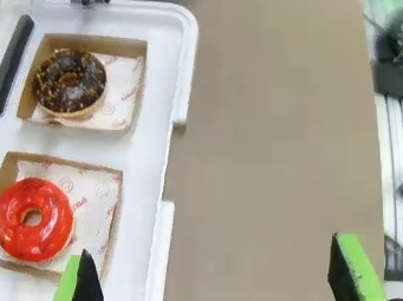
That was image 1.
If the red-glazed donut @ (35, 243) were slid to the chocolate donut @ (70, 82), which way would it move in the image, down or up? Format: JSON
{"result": "up"}
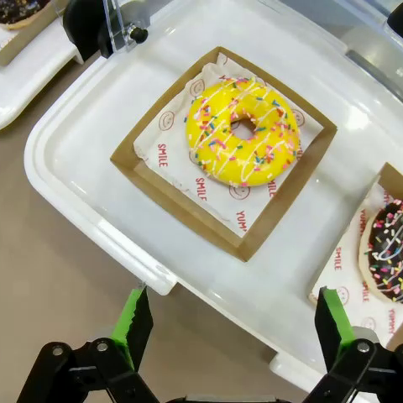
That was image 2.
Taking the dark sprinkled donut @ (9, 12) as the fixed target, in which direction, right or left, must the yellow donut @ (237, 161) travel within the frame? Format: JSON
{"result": "left"}
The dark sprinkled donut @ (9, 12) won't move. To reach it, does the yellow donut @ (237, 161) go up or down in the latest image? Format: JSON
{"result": "up"}
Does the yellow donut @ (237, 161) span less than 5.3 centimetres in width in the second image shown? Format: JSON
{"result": false}
